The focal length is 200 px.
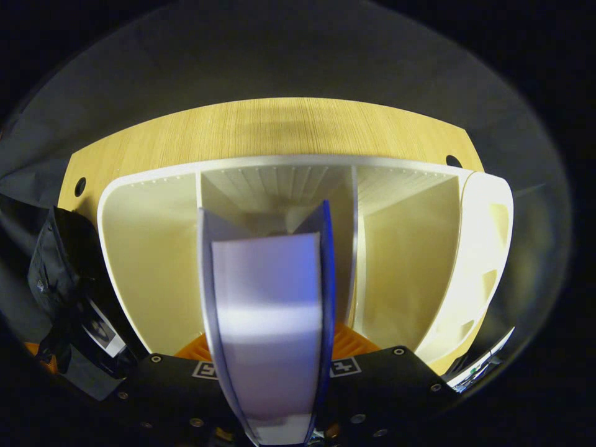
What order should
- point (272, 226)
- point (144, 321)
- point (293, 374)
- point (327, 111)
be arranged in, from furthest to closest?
point (327, 111), point (272, 226), point (144, 321), point (293, 374)

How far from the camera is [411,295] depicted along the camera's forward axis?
0.524ft

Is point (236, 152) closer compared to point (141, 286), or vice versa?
point (141, 286)

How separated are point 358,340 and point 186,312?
0.214 meters

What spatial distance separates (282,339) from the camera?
0.066m

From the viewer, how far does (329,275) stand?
70 millimetres

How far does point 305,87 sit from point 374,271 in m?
0.353

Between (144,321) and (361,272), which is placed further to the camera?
(361,272)

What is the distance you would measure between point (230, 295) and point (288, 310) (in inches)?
0.89

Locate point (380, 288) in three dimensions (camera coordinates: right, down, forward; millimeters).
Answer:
(110, 93, 229)

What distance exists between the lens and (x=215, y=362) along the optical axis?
55 mm

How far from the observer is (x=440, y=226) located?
4.97 inches

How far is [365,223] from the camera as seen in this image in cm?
26.8

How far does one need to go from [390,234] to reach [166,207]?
9.14 inches

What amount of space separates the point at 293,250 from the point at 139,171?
378 millimetres

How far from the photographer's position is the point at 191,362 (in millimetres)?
61

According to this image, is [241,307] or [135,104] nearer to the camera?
[241,307]

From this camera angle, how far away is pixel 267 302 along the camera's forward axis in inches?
2.66

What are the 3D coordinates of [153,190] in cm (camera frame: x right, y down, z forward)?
(-9.5, -2.6, 10.5)

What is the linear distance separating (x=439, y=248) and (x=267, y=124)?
31.9 cm

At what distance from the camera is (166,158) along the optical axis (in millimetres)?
280

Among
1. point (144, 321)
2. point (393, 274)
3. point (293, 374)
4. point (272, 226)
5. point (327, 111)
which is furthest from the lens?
point (327, 111)

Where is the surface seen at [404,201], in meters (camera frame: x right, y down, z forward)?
(0.106, -0.025, 0.176)
